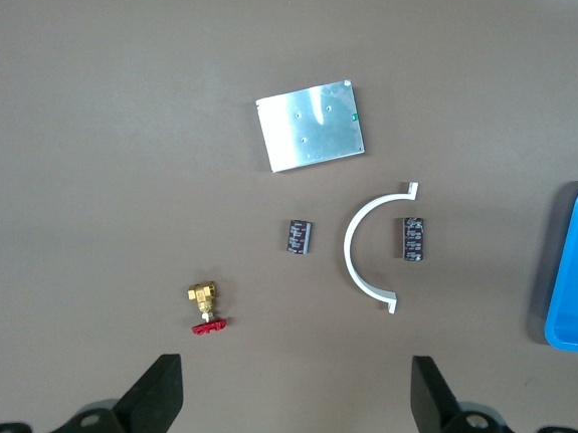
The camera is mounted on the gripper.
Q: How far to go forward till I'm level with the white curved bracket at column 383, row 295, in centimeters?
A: 41.9
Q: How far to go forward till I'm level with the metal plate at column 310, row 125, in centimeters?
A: 37.8
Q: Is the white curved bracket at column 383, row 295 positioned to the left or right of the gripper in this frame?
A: right
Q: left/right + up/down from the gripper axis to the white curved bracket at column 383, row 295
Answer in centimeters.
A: right: 10.4, down: 7.3
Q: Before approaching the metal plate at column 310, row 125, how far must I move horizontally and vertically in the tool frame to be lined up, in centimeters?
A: left: 0.5, up: 17.2
